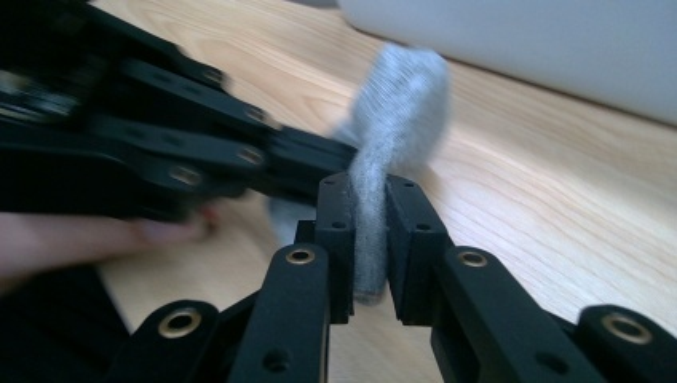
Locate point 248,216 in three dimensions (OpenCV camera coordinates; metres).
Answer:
(-0.042, 0.011, 0.165)

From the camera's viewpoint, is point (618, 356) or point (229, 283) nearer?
point (618, 356)

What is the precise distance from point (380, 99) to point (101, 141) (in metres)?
0.075

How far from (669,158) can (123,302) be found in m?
0.238

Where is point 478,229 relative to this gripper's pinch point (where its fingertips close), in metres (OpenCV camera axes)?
(0.047, 0.006, 0.026)

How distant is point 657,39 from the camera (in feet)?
0.414

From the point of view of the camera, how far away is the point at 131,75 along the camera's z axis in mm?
111

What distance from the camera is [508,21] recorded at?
0.518 ft

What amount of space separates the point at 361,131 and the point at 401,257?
40mm

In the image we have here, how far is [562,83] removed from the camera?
16.2cm

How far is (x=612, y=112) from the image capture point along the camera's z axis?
15.7 cm

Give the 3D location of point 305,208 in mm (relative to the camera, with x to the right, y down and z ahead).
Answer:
(-11, 5, 120)

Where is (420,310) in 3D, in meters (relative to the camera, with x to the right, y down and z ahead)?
(0.019, 0.027, 0.078)

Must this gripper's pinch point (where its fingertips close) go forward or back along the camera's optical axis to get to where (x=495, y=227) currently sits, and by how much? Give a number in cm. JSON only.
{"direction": "forward", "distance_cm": 2.5}

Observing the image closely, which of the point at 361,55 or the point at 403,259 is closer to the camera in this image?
the point at 403,259

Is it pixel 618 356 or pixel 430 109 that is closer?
pixel 618 356

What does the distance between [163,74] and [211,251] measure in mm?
79

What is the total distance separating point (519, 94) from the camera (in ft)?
0.570

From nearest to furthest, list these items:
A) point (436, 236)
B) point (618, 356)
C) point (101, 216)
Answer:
point (618, 356), point (436, 236), point (101, 216)

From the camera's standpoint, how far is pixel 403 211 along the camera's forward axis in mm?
80

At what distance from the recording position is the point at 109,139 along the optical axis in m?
0.091

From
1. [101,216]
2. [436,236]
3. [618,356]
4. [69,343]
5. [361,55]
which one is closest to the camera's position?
[618,356]

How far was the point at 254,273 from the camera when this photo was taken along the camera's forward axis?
0.148 metres

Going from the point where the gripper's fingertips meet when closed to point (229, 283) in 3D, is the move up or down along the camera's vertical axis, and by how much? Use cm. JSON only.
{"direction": "down", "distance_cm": 3.1}

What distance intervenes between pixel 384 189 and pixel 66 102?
0.090 metres

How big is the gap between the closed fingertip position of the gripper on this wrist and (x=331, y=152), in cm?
2.4

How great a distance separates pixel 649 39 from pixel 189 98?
0.168m
